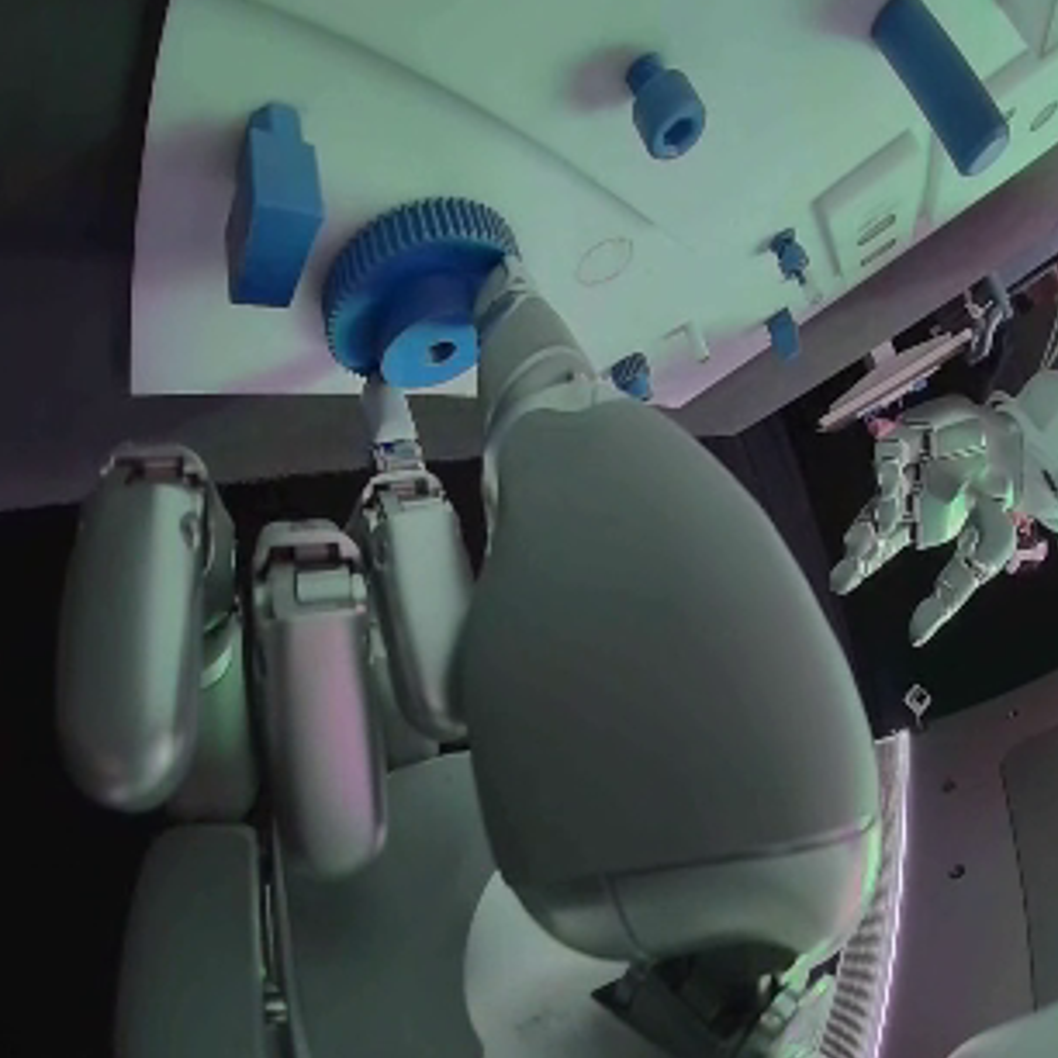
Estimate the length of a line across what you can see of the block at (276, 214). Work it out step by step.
True size ~ 3.0 cm
Edge pixels: (261, 304), (293, 113)
Apparent size = sqrt((293 - 261)**2 + (304 - 113)**2) = 194 px
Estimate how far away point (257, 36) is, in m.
0.059
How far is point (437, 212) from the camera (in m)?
0.111
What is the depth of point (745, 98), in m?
0.096
